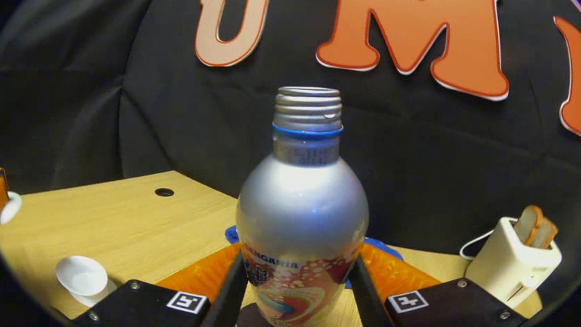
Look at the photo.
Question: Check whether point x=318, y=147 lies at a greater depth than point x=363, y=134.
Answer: no

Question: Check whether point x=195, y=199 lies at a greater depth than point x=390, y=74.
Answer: yes

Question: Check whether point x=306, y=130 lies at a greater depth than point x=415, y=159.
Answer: no

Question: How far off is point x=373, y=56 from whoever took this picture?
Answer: 31.4 cm

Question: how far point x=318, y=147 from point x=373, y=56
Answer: 33.0 cm

